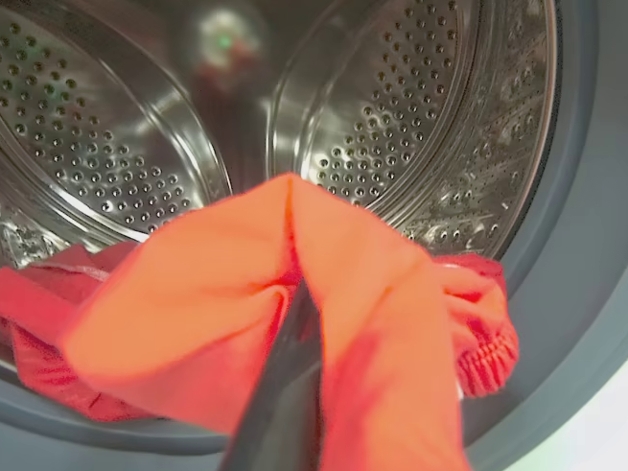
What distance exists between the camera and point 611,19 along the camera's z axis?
0.448 ft

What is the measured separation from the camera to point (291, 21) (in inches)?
16.56

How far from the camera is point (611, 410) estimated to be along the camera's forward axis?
0.193 meters

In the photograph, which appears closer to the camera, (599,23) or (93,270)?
(599,23)

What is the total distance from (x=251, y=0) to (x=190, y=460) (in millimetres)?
363

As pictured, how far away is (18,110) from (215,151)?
192mm

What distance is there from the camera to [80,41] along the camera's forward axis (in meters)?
0.445

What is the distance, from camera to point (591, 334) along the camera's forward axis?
0.166m

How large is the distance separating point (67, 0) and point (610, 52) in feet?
1.474

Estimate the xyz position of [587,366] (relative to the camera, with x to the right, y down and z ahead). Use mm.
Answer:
(105, 51, 173)

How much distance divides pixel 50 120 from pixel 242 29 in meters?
0.216

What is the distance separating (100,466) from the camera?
8.64 inches

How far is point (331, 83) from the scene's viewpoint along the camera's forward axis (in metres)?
0.451

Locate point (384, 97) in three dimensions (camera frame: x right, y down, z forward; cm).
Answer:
(7.0, -13.4, 45.5)

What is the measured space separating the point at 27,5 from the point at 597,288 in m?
0.499

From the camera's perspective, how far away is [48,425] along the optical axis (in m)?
0.226

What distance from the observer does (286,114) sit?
0.466 metres

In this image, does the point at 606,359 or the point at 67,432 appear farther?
the point at 67,432

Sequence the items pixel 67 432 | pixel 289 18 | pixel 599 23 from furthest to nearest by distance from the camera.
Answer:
pixel 289 18
pixel 67 432
pixel 599 23

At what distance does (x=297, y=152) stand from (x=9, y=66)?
0.928 ft

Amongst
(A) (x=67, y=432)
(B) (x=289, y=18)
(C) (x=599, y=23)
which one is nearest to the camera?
(C) (x=599, y=23)

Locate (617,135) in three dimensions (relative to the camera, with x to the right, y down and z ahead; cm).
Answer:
(10.1, -3.3, 14.8)

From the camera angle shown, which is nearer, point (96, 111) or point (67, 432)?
point (67, 432)
